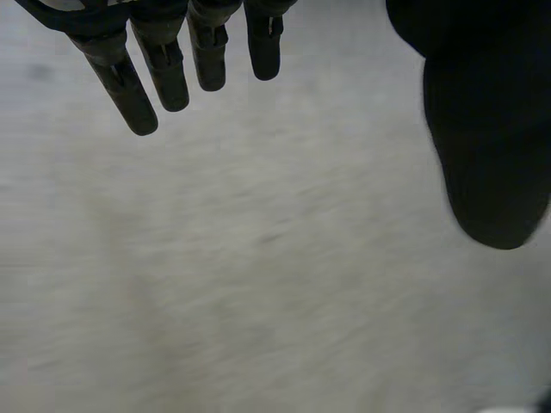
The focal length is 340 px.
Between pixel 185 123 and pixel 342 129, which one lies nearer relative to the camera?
pixel 185 123

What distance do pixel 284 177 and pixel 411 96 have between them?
81.2 centimetres

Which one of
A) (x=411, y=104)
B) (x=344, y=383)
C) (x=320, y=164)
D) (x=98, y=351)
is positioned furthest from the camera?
(x=411, y=104)

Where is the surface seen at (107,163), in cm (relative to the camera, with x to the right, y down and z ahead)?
(-33.8, -9.3, 67.2)

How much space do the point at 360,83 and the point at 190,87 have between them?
2.166 ft

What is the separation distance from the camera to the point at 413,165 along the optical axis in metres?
1.153

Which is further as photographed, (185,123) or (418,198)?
(418,198)

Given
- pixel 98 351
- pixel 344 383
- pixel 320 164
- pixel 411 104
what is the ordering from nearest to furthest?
pixel 98 351, pixel 344 383, pixel 320 164, pixel 411 104

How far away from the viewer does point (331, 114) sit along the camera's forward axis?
3.528ft

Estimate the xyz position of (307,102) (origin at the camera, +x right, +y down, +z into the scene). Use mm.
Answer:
(97, -331, 1046)

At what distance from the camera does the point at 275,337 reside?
672mm

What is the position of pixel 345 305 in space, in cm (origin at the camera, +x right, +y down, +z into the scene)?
(16.0, 22.3, 77.9)

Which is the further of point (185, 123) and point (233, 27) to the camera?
point (233, 27)

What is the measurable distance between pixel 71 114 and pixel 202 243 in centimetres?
37.6

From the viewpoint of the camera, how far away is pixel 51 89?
687mm

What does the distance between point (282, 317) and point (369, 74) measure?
101.1cm

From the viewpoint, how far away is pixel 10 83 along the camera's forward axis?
0.653 meters

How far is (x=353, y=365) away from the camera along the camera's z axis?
0.722 meters

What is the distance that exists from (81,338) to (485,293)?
1.071 meters

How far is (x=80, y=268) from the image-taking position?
22.47 inches

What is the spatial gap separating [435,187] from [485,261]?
0.290 metres

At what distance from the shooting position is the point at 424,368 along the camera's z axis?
2.631 feet

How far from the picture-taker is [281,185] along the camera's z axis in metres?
0.851
